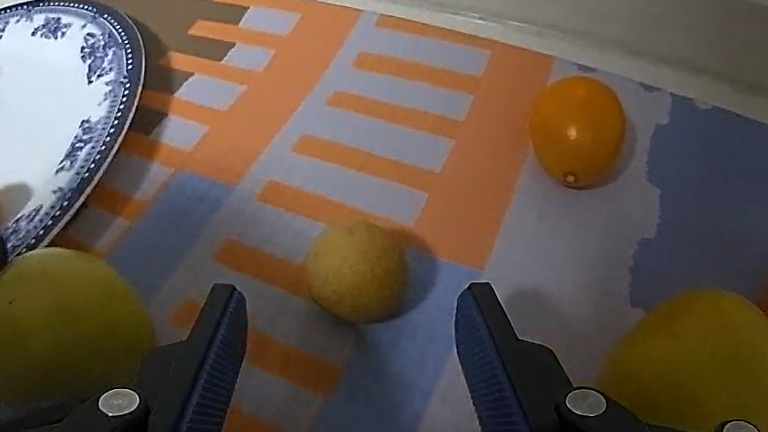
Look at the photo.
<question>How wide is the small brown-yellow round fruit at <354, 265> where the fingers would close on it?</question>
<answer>approx. 2.7 cm</answer>
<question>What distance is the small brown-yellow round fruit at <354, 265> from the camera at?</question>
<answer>approx. 13.8 cm</answer>
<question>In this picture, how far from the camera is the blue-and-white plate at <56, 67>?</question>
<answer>approx. 24.1 cm</answer>
